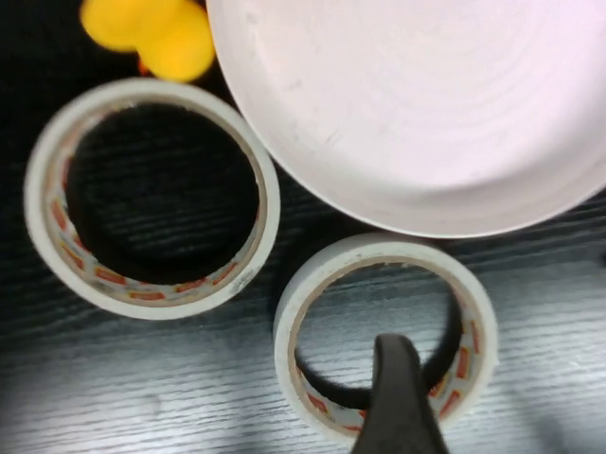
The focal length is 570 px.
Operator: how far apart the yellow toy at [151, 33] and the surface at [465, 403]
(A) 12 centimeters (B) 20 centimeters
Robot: B
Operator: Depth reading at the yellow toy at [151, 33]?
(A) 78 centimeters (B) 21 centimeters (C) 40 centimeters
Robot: B
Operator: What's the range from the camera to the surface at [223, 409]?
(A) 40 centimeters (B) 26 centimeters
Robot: B
